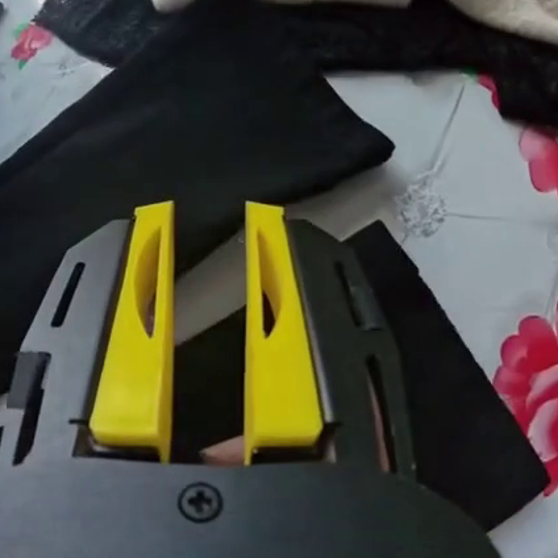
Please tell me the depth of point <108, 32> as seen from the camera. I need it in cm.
About 31.6 centimeters.

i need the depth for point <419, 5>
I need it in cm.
About 26.2 centimeters.

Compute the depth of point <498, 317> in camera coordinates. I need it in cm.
About 25.1 centimeters.

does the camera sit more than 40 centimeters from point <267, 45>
No.

